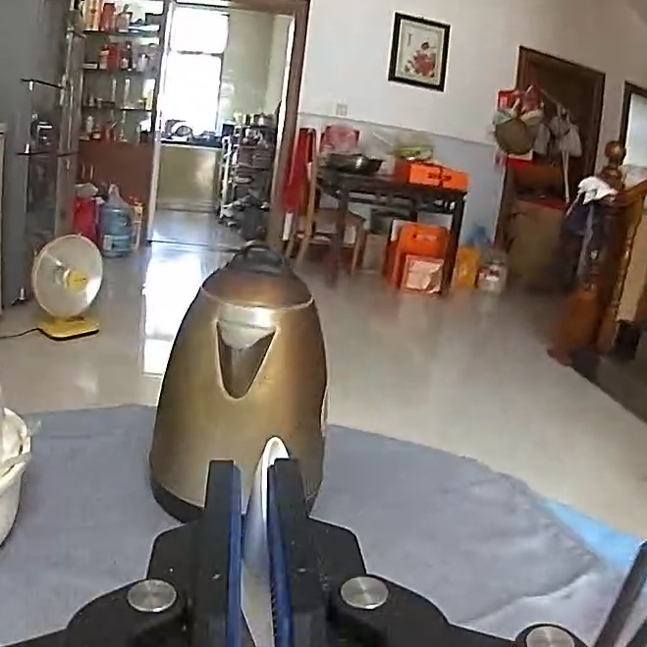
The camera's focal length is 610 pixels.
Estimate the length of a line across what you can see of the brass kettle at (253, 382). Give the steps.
Actual size: about 12.3 cm
Opposite edges: (163, 379), (326, 385)
Apparent size = sqrt((326 - 163)^2 + (385 - 379)^2) = 163 px
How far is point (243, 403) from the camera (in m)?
0.415
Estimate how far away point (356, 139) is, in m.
3.852
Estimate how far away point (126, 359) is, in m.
2.143
